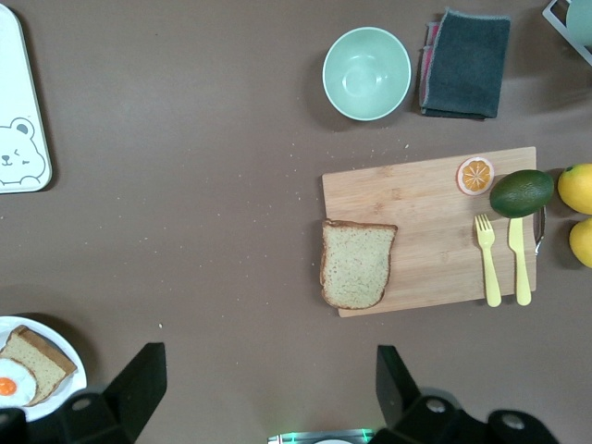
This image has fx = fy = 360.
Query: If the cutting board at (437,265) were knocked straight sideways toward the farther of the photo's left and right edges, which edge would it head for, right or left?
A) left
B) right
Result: A
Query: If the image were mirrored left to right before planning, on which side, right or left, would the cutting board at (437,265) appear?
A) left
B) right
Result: A
